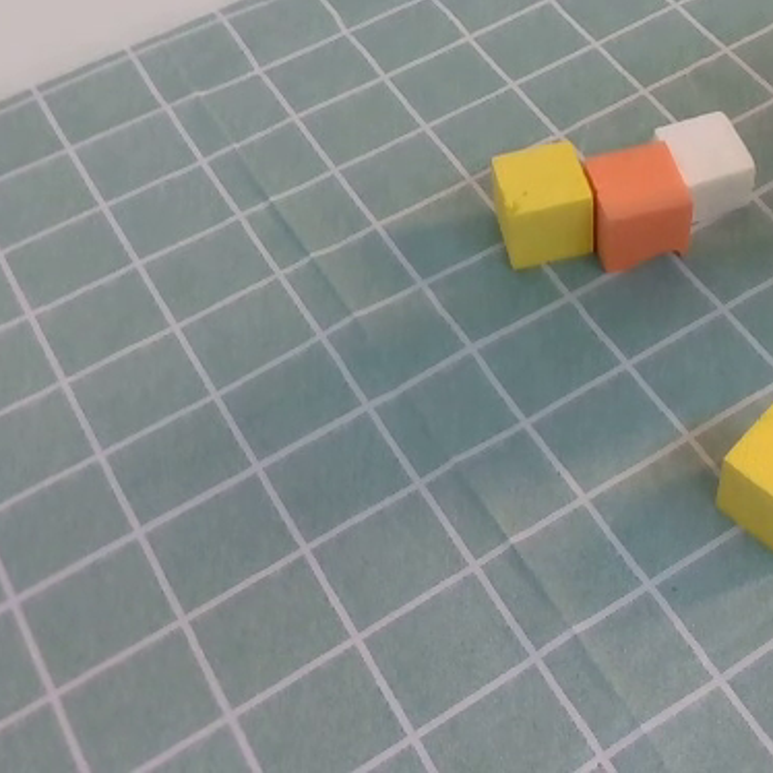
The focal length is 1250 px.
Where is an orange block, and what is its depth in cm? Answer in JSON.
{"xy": [641, 195], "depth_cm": 49.8}
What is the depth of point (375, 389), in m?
0.495
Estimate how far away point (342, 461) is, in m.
0.477
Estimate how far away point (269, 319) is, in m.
0.519
